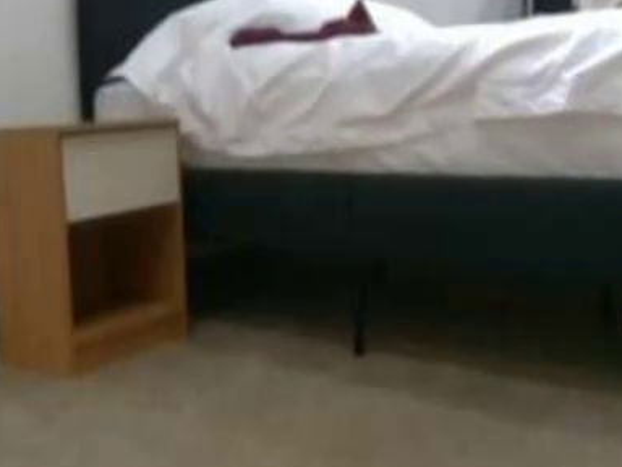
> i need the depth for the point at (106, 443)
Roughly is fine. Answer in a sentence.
The point at (106, 443) has a depth from the camera of 1.4m.
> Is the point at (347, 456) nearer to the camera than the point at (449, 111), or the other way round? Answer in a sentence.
In this photo, of the point at (449, 111) and the point at (347, 456), the one closer to the camera is the point at (347, 456).
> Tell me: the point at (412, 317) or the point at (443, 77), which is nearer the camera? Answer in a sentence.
Comparing how far the point at (412, 317) and the point at (443, 77) are from the camera, the nearer is the point at (443, 77).
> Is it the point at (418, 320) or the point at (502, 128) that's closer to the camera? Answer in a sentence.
The nearer to the camera, of the point at (418, 320) and the point at (502, 128), is the point at (502, 128).
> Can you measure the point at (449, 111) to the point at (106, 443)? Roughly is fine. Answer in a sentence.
The estimated distance from the point at (106, 443) to the point at (449, 111) is 0.9m.
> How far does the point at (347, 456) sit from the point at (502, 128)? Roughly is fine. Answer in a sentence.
The estimated distance from the point at (347, 456) to the point at (502, 128) is 0.6m.
